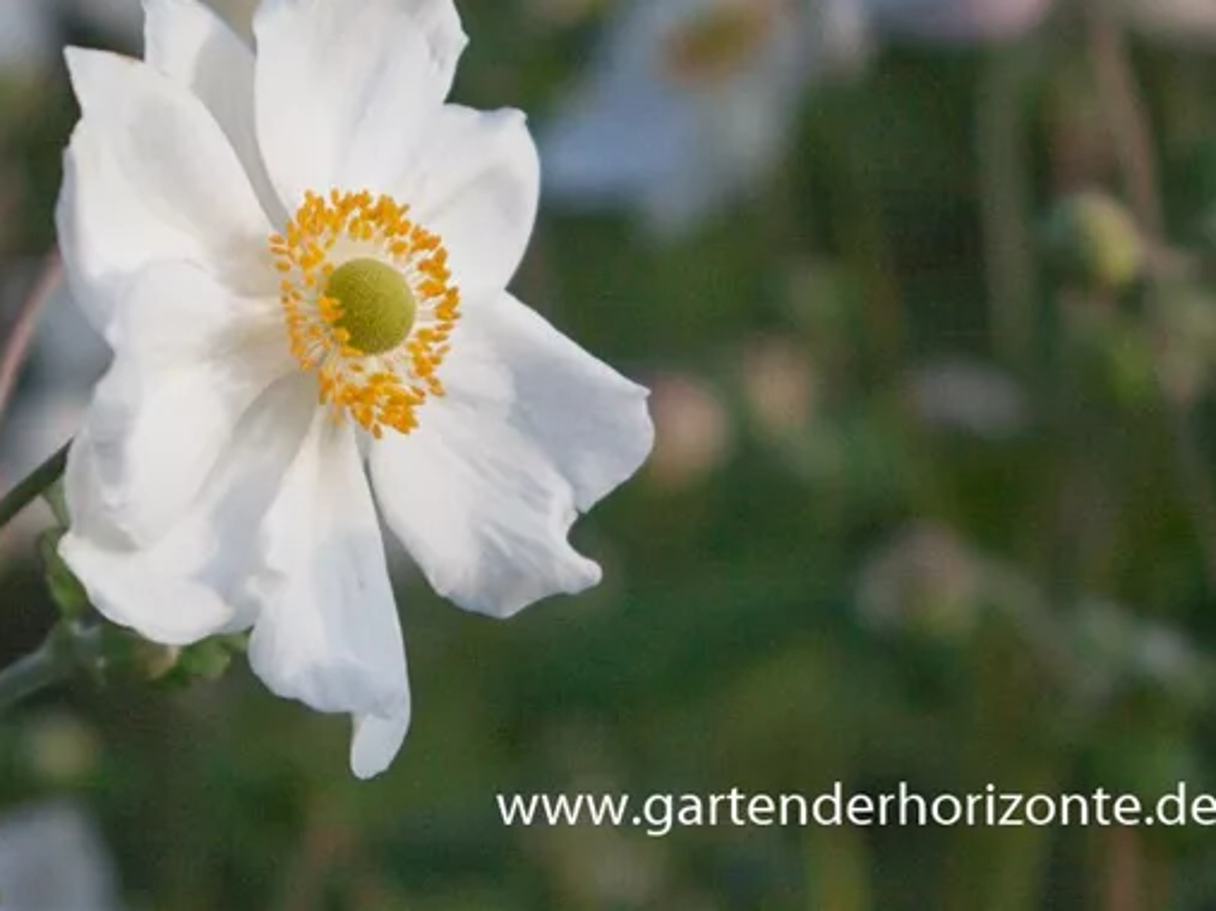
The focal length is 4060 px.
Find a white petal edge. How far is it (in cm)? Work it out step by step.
Pixel: (334, 600)
Opposite edges: (310, 427), (363, 777)
Span in the image = sqrt((363 - 310)^2 + (777 - 427)^2) = 354 px
Real span: about 2.8 cm
Distance from the camera = focal length * real span / span in the image = 4060 * 2.8 / 354 = 32.1 cm
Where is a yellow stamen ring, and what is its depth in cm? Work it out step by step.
Pixel: (368, 305)
Opposite edges: (334, 195), (404, 432)
Span in the image = sqrt((404 - 334)^2 + (432 - 195)^2) = 247 px
Real span: about 2.1 cm
Distance from the camera = focal length * real span / span in the image = 4060 * 2.1 / 247 = 34.5 cm
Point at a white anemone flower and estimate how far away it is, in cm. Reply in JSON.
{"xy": [324, 322], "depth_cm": 33.7}
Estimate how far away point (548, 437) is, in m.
0.336
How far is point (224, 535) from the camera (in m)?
0.325
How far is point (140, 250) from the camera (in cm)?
32.6
